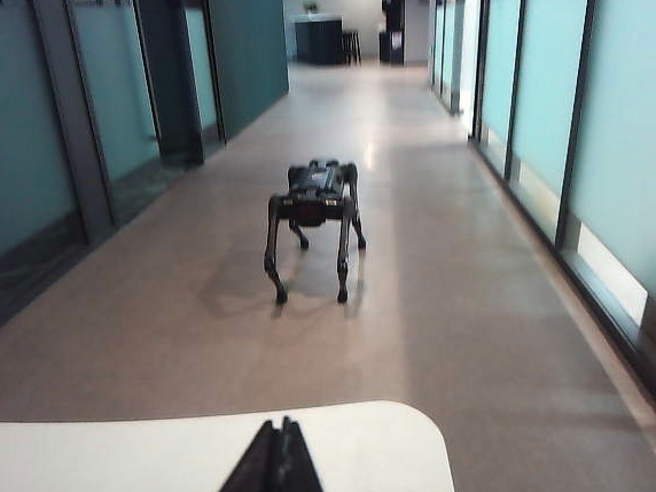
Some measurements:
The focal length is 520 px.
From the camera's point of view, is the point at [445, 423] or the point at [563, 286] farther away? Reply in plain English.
Looking at the point at [563, 286] and the point at [445, 423], the one further back is the point at [563, 286].

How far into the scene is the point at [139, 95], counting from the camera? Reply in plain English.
The camera sees the point at [139, 95] at a depth of 3.21 meters.

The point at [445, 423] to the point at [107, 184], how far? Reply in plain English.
The estimated distance from the point at [107, 184] to the point at [445, 423] is 2.17 meters.

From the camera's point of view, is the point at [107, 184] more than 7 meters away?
No.

